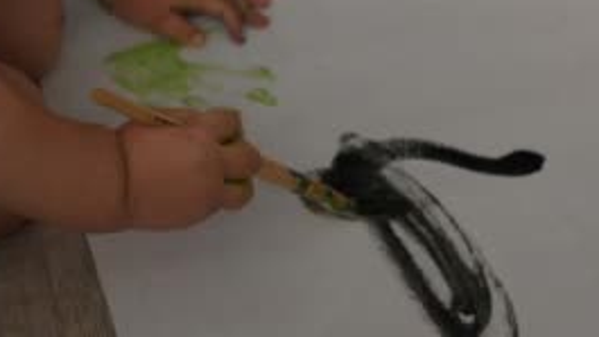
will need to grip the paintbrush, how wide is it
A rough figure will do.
0.01 meters
